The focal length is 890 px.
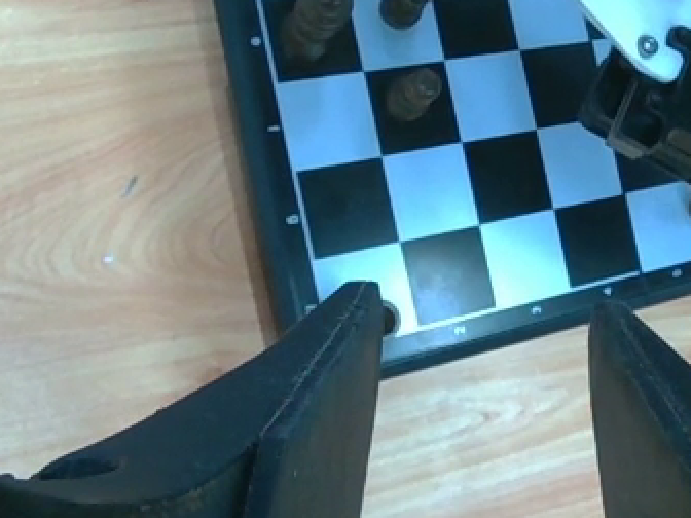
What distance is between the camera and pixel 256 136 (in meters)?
0.31

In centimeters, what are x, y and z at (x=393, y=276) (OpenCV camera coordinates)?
(1.8, 0.6, 32.2)

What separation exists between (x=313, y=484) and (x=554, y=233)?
0.26 metres

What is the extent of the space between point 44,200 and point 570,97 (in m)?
0.20

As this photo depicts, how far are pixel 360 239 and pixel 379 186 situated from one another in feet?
0.07

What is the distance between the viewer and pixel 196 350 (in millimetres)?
323

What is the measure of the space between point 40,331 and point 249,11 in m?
0.13

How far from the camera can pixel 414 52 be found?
328 millimetres

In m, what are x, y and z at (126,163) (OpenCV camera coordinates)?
(-0.074, -0.034, 0.320)

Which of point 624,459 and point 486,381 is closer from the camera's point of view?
point 624,459

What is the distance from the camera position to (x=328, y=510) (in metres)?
0.11

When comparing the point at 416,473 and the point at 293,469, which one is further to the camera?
the point at 416,473

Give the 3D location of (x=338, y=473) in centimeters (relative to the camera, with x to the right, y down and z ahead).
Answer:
(0.0, 2.6, 11.3)

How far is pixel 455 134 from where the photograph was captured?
0.33 meters

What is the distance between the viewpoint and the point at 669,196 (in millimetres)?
349

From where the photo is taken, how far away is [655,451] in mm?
86

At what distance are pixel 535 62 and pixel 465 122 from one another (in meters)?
0.04

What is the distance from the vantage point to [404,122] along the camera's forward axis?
32.6 cm

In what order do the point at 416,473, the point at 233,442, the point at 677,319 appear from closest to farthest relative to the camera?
the point at 233,442
the point at 416,473
the point at 677,319

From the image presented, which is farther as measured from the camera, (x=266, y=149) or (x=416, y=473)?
(x=416, y=473)

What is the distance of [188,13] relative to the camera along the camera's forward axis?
32.7 cm

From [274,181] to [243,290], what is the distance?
42mm

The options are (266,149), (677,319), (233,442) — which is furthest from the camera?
(677,319)
